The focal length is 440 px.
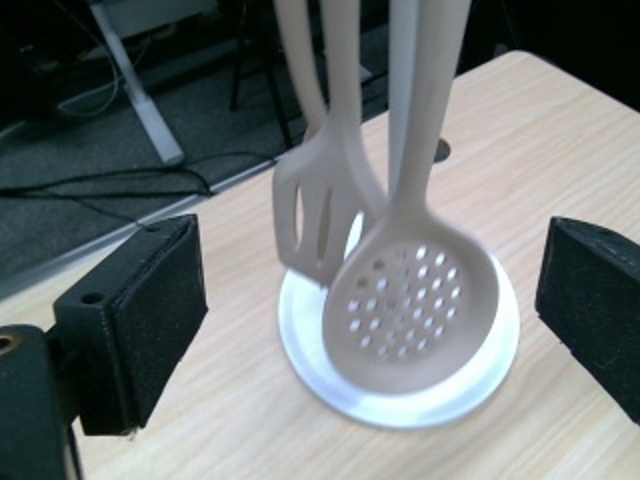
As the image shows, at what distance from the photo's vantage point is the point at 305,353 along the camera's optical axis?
0.36m

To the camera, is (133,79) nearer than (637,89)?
No

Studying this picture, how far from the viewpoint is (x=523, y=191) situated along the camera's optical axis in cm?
46.2

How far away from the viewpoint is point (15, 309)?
1.390 ft

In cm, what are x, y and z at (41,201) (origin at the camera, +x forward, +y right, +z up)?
(141.9, -88.6, 12.4)

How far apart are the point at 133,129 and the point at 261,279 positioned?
1.40 metres

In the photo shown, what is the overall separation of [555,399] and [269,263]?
276 millimetres

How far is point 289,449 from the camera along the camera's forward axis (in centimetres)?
32.9

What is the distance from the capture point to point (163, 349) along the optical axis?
0.278 feet

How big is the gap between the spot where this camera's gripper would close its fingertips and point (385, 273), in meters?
0.11

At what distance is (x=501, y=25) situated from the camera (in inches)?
56.56

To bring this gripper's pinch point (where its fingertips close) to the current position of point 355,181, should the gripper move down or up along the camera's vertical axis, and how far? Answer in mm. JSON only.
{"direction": "up", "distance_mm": 38}

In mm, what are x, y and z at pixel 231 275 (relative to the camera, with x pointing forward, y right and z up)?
(427, -86, -34)

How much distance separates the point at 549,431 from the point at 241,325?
0.868 feet

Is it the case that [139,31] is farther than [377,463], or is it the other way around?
[139,31]

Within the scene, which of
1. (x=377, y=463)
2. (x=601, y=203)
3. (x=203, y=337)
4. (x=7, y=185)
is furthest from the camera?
(x=7, y=185)

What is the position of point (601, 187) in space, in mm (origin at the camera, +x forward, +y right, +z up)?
(457, 307, 58)

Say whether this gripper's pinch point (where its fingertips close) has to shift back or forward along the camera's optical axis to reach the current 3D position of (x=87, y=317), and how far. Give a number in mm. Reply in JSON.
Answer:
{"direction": "back", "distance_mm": 45}

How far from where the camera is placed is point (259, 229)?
459 millimetres

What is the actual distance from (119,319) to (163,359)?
18mm

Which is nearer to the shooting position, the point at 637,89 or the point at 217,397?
the point at 217,397

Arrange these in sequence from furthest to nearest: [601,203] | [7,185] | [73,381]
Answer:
[7,185] → [601,203] → [73,381]

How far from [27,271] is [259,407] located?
119.3 cm

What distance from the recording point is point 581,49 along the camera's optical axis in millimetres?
1295

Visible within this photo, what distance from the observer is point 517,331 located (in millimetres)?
357

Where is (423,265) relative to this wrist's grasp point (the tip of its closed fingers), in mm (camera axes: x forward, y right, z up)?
(110, 38, -5)

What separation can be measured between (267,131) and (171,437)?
130.8 centimetres
